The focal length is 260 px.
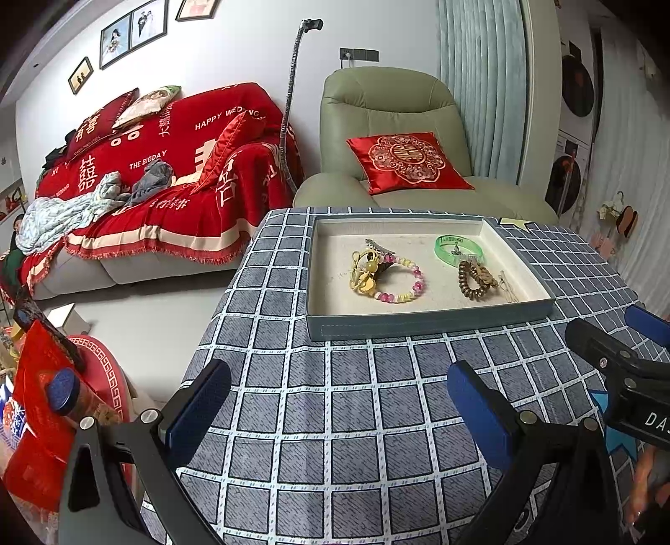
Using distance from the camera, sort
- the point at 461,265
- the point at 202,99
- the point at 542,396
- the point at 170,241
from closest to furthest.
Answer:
the point at 542,396
the point at 461,265
the point at 170,241
the point at 202,99

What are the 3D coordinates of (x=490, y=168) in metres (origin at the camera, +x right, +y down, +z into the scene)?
(0.799, -0.617, 1.077)

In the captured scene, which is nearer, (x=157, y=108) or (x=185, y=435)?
(x=185, y=435)

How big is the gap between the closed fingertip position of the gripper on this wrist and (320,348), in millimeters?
114

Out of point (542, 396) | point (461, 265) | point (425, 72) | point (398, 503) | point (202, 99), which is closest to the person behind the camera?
point (398, 503)

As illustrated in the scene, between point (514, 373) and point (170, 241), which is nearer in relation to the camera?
point (514, 373)

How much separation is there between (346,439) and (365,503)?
0.176ft

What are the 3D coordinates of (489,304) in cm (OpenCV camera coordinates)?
(18.3, 2.1, 27.4)

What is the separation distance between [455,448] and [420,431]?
33 millimetres

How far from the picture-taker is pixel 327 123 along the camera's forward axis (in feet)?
3.531

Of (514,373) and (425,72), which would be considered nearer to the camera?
(514,373)

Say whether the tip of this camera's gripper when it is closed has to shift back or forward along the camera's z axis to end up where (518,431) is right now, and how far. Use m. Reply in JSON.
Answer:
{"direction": "back", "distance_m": 0.075}

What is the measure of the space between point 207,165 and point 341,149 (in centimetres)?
60.2

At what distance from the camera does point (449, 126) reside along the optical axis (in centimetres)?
107.4

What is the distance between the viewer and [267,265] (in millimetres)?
337

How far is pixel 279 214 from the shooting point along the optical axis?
0.473 meters

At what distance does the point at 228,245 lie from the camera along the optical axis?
86.9 centimetres

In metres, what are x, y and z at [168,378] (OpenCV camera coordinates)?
(-0.670, 0.360, 0.813)

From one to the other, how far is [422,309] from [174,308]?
3.981 ft

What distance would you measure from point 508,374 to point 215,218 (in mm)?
956

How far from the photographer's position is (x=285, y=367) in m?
0.226

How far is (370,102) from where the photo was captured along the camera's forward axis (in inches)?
40.61

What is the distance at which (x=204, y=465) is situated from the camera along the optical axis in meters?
0.147

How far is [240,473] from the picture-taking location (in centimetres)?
14.7

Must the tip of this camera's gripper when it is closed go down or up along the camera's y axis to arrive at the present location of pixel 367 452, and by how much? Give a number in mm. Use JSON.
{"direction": "down", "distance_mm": 87}

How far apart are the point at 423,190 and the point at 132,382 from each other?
107.7 centimetres

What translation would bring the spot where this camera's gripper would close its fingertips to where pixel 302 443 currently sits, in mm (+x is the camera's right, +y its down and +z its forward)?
(-27, 84, 39)
